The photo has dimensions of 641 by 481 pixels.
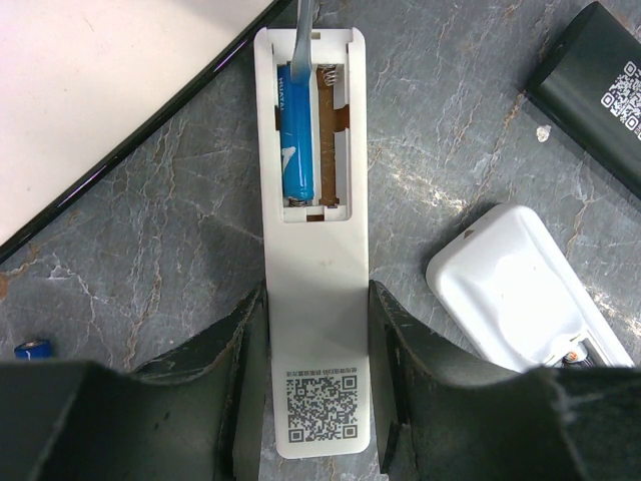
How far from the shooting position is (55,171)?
125 millimetres

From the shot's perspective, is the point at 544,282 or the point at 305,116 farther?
the point at 544,282

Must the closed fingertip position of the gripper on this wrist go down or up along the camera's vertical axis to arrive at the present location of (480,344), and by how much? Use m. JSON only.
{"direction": "down", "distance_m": 0.020}

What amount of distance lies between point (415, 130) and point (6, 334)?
16.9 cm

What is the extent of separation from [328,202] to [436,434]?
0.291ft

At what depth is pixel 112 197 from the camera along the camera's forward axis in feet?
0.458

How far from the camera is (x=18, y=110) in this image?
12.3 centimetres

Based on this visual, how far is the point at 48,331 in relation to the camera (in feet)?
0.470

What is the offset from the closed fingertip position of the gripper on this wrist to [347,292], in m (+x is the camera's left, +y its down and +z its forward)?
(-0.009, -0.002, -0.016)

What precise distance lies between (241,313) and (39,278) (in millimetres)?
85

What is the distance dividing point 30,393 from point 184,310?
4.77 inches

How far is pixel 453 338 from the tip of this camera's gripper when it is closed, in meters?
0.062

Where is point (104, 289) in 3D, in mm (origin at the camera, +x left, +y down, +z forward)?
(82, 18, 144)

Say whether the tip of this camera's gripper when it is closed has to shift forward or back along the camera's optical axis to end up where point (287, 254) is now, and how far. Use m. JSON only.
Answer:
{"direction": "back", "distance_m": 0.020}

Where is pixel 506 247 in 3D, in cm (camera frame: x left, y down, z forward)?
(-6.6, 0.2, 14.3)

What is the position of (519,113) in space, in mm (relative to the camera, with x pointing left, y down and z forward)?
(-77, -51, 156)

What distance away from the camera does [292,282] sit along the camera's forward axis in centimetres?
13.1

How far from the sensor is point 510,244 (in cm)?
14.3

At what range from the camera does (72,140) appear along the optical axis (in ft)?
0.410

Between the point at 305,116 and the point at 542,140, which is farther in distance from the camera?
the point at 542,140

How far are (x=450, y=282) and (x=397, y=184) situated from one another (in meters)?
0.042

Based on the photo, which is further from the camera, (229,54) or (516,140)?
(516,140)

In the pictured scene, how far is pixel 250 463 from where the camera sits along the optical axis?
9.5cm

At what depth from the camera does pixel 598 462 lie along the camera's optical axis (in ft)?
0.096

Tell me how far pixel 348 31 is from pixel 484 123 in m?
0.067
